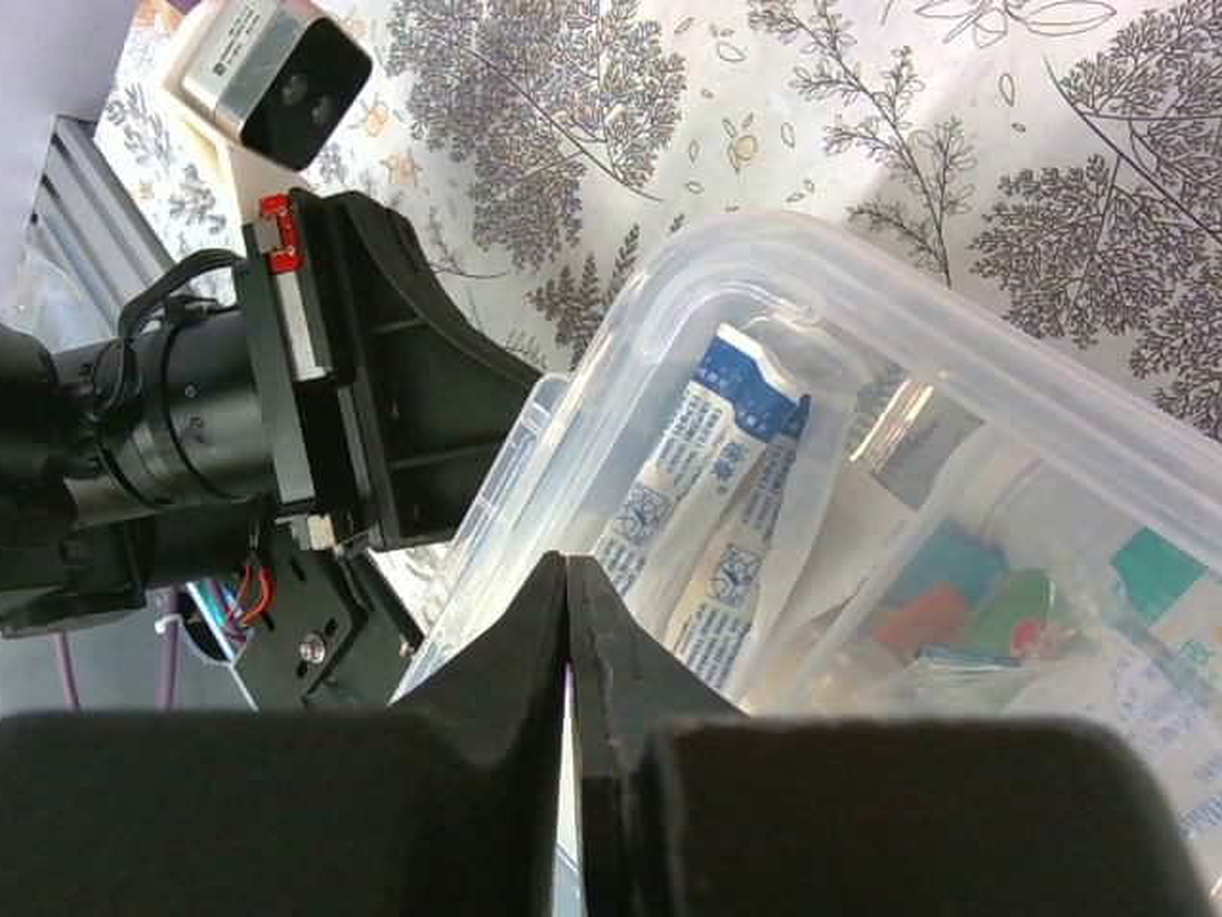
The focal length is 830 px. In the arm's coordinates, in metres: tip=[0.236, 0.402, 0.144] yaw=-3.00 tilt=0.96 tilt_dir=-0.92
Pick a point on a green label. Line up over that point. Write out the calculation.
Green label: at (1159, 572)
Where the gripper would land: (824, 496)
Offset right in the image ≈ 0.089 m
Offset up in the image ≈ -0.009 m
Image right, in the arm's axes = (cos(yaw), sin(yaw)) = (cos(-3.00), sin(-3.00)) = (-0.990, -0.141)
Image up, in the arm's axes = (-sin(yaw), cos(yaw)) = (0.141, -0.990)
Move = offset right * image right + offset up * image up = 0.089 * (-0.990, -0.141) + (-0.009) * (0.141, -0.990) = (-0.089, -0.004) m
New position = tip + move = (0.236, 0.402) + (-0.089, -0.004) = (0.147, 0.398) m
Distance to move = sqrt((-0.089)^2 + (-0.004)^2) = 0.089 m
Lined up before moving (within 0.02 m)? 0.089 >= 0.02, so no
